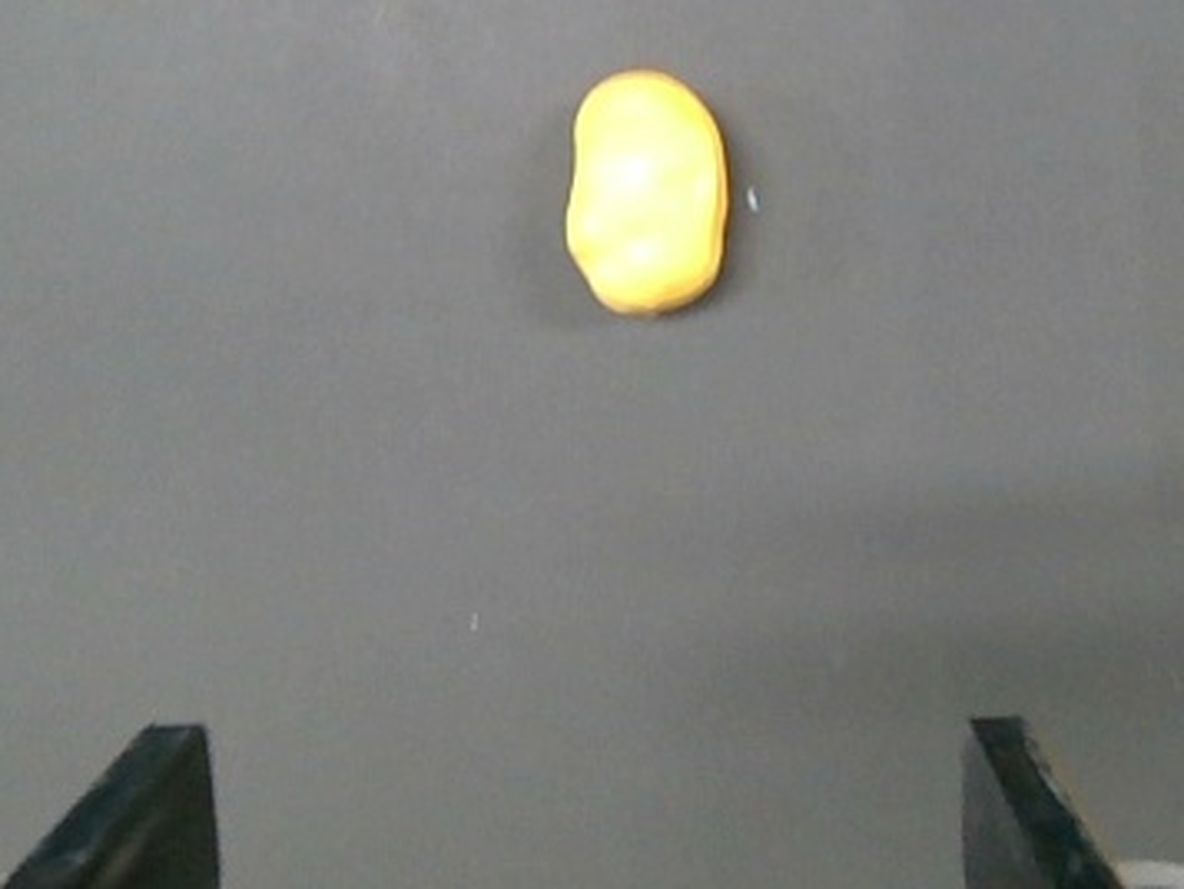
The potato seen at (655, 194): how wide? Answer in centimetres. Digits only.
6.4
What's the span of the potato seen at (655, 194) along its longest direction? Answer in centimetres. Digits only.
9.7
